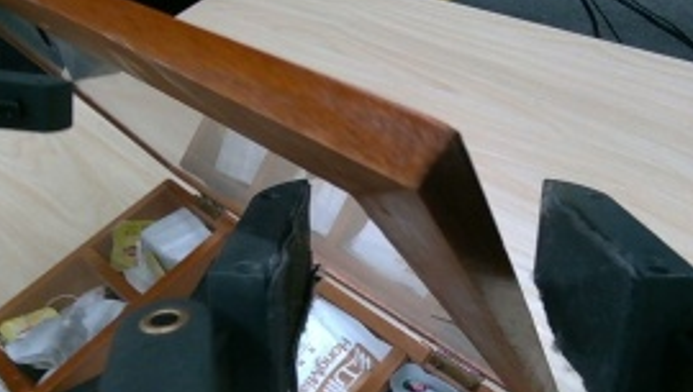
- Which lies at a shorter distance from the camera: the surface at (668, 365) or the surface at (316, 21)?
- The surface at (668, 365)
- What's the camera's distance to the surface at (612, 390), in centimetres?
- Approximately 7.3 centimetres
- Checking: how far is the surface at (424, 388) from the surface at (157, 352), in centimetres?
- Approximately 20.0 centimetres
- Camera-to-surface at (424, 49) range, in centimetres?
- Approximately 48.4 centimetres
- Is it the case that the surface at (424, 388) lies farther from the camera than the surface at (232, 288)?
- Yep
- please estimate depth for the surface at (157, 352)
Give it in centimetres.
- Approximately 6.2 centimetres
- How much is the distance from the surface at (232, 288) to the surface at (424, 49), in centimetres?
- Approximately 44.4 centimetres
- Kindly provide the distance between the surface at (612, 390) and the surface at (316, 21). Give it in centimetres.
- Approximately 52.1 centimetres
